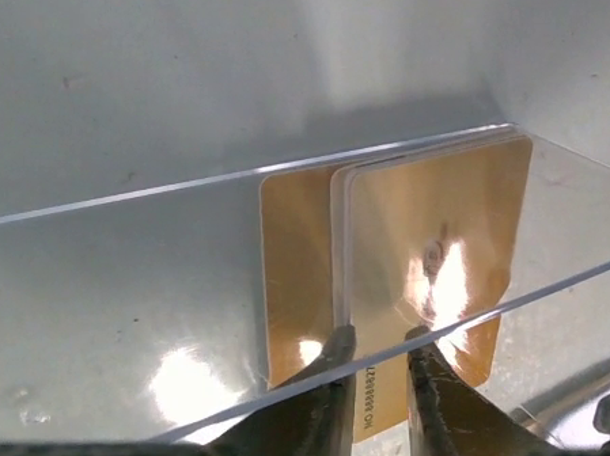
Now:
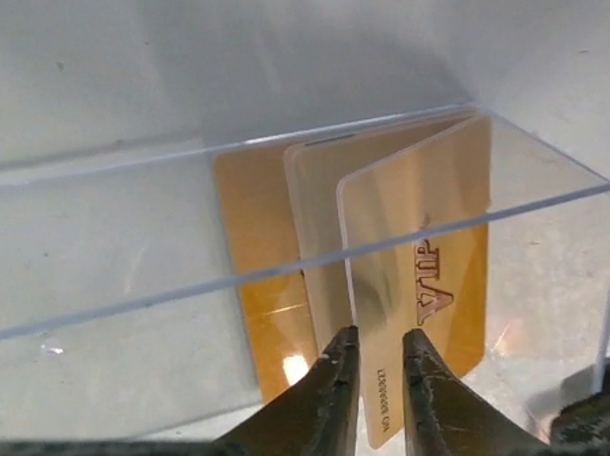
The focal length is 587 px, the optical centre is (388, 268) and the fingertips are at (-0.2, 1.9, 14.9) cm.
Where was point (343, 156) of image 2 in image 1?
[389, 176]
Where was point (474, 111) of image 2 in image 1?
[515, 132]
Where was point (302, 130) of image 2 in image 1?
[344, 152]
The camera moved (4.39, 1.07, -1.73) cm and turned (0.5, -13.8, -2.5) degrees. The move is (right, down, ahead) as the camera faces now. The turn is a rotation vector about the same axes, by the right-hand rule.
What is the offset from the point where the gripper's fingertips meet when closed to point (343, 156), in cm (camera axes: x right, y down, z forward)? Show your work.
Match in image 1: (389, 176)
Lens distortion: small
Without the rotation = (389, 176) rotated by (-0.5, 13.8, 2.5) degrees = (537, 182)
Parallax in x = 537 - 343 = 194 px
Pixels from centre = 537 - 388 = 149 px
Depth = (focal length * move right - pixels from centre * move ahead) / parallax = (587 * 4.39 - 149 * (-1.73)) / 194 = (2576.93 - (-257.77)) / 194 = 2834.7 / 194 = 14.6 cm
Right of the camera = (x - centre x) * depth / focal length = (343 - 388) * 14.6 / 587 = -1.1 cm
Down from the camera = (y - centre y) * depth / focal length = (156 - 268) * 14.6 / 587 = -2.8 cm
Offset = (right, down, depth) - fingertips = (-1.1, -2.8, 14.6) - (-0.2, 1.9, 14.9) = (-0.9, -4.7, -0.3) cm
Would the fingertips close on that exact spot? no
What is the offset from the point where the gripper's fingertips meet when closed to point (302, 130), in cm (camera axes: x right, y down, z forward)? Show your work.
Match in image 1: (344, 152)
Lens distortion: small
Without the rotation = (344, 152) rotated by (-0.5, 13.8, 2.5) degrees = (491, 157)
Parallax in x = 491 - 302 = 189 px
Pixels from centre = 491 - 388 = 103 px
Depth = (focal length * move right - pixels from centre * move ahead) / parallax = (587 * 4.39 - 103 * (-1.73)) / 189 = (2576.93 - (-178.19)) / 189 = 2755.12 / 189 = 14.6 cm
Right of the camera = (x - centre x) * depth / focal length = (302 - 388) * 14.6 / 587 = -2.1 cm
Down from the camera = (y - centre y) * depth / focal length = (130 - 268) * 14.6 / 587 = -3.4 cm
Offset = (right, down, depth) - fingertips = (-2.1, -3.4, 14.6) - (-0.2, 1.9, 14.9) = (-1.9, -5.3, -0.3) cm
Would the fingertips close on that exact spot? no
